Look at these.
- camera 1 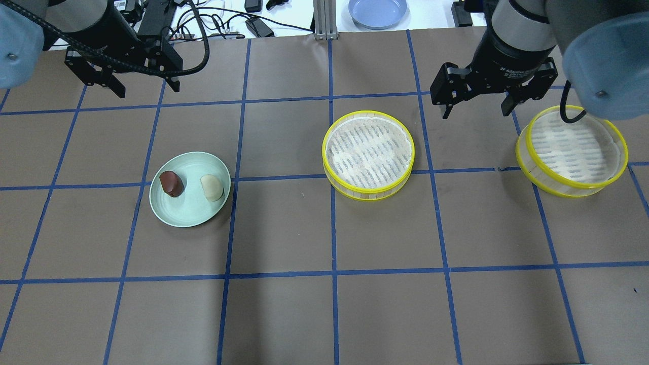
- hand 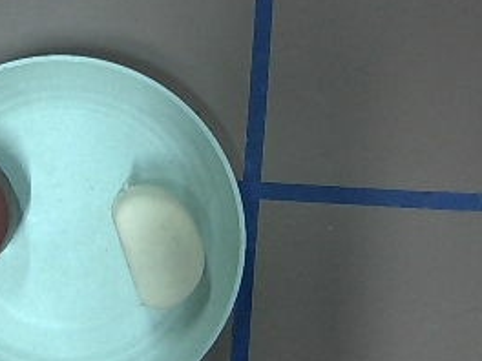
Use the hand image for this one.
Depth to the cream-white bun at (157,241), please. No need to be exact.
About 18 inches
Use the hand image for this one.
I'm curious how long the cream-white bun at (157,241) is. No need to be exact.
About 3 inches
